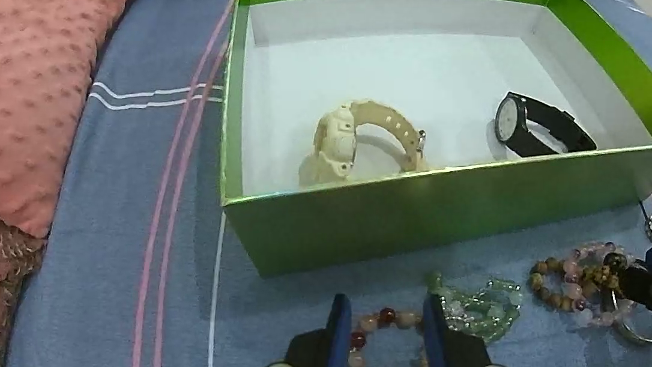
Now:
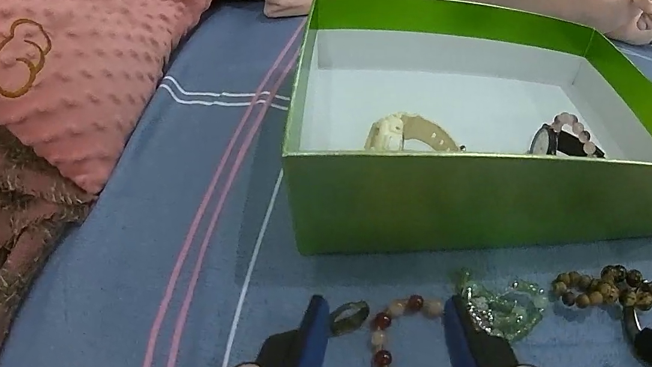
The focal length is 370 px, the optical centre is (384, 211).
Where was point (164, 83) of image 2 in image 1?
[93, 92]
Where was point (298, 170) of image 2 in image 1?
[245, 212]
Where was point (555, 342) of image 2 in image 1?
[534, 336]
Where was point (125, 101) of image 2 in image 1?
[52, 127]
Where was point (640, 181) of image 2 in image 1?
[618, 164]
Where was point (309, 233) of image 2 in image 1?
[266, 261]
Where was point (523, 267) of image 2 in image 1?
[496, 257]
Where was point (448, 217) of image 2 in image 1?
[413, 225]
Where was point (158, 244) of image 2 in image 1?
[116, 285]
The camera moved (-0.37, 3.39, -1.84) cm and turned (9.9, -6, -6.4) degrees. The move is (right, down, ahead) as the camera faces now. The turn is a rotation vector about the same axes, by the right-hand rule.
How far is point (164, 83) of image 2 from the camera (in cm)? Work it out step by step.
Match in image 1: (93, 92)
Lens distortion: too large to triangulate
Depth by eye ≈ 27.1 cm
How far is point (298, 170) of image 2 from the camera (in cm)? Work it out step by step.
Match in image 1: (245, 212)
Lens distortion: too large to triangulate
Depth by eye ≈ 14.4 cm
